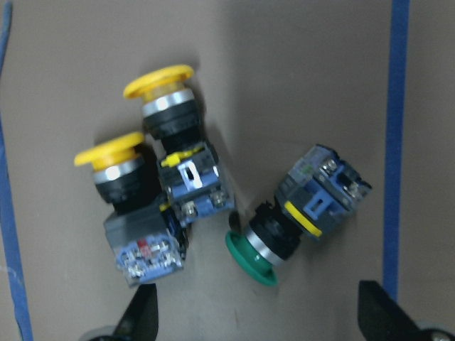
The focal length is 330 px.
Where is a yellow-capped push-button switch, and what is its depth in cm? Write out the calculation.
Location: (117, 150)
Opposite edges: (106, 142), (114, 165)
Apparent span = sqrt((114 - 106)^2 + (165 - 142)^2) = 24 px
Actual span: about 1.3 cm
Distance = focal length * actual span / apparent span = 330 * 1.3 / 24 = 17.9 cm
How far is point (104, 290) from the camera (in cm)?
21.4
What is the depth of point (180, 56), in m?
0.188
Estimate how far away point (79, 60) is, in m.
0.190
